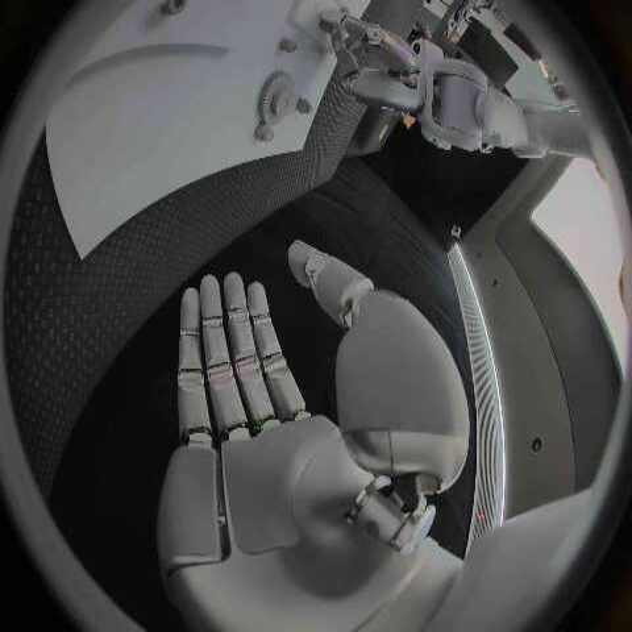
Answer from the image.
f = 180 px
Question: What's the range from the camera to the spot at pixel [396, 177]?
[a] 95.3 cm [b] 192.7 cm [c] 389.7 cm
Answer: [b] 192.7 cm

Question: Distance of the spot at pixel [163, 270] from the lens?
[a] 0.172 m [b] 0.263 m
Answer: [a] 0.172 m

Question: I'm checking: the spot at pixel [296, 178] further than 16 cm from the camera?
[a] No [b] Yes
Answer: [b] Yes

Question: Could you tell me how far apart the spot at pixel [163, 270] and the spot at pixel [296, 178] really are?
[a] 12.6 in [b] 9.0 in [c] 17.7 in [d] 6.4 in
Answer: [a] 12.6 in

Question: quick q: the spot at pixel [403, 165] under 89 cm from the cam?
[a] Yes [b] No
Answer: [b] No

